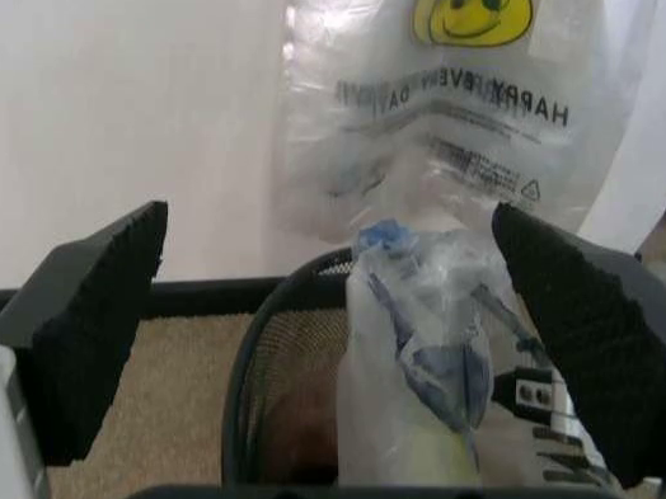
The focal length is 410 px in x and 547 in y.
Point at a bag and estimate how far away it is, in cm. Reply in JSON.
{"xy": [465, 47], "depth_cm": 39.4}
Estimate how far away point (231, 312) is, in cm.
56.6
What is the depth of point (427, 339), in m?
0.238
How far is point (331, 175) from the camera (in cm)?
38.8
